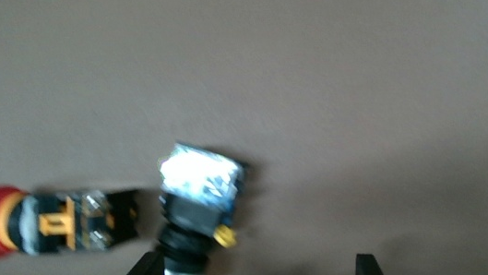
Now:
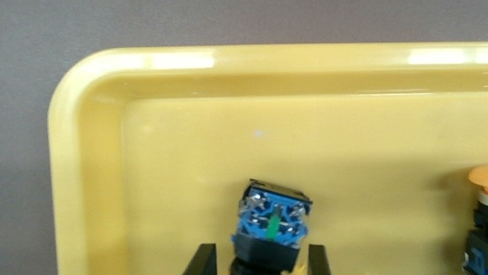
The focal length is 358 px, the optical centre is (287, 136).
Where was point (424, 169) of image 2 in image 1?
out of view
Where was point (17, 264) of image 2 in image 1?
out of view
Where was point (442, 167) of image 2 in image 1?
out of view
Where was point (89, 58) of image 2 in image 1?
out of view
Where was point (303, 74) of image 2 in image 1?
out of view
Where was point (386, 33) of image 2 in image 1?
out of view
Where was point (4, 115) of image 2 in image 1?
[461, 160]
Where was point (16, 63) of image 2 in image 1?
[458, 103]
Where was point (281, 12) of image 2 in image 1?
out of view
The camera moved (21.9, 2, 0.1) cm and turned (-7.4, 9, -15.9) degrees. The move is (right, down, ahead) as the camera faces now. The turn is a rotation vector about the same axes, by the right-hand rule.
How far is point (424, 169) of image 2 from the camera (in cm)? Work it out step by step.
Match in image 1: out of view, so can't triangulate
Estimated depth: about 21.1 cm
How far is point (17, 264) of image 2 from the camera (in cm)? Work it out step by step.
Match in image 1: out of view, so can't triangulate
Estimated depth: about 20.5 cm
